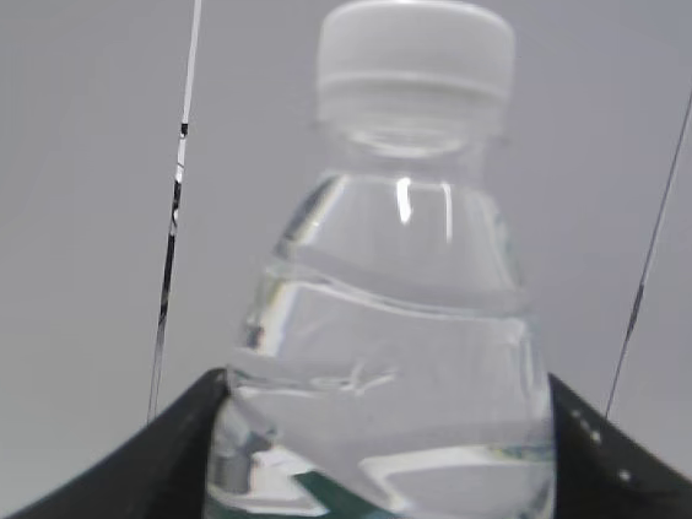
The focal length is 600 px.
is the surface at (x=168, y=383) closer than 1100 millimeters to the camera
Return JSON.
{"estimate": true}
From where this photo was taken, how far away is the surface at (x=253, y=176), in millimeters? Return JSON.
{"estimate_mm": 396}
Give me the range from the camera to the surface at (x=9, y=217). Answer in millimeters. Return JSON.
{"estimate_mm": 374}
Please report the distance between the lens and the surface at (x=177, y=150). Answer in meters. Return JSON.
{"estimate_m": 0.380}
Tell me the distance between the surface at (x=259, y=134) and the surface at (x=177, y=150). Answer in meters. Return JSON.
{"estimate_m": 0.052}
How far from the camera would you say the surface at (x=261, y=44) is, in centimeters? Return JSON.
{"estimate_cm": 37.2}
